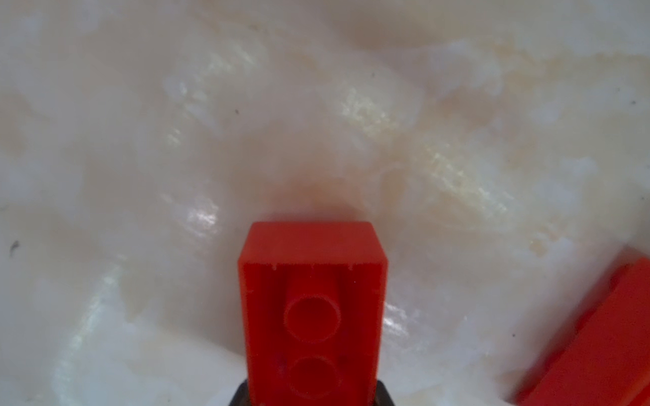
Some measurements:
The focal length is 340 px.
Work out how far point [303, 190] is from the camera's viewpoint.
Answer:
~9.0 centimeters
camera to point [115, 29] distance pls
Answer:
~7.5 centimeters
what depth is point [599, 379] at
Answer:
~9.6 centimeters
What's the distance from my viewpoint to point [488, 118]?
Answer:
~8.8 centimeters
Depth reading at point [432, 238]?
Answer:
~9.7 centimeters
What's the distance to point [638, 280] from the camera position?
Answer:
~9.7 centimeters
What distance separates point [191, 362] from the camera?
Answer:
~10.6 centimeters
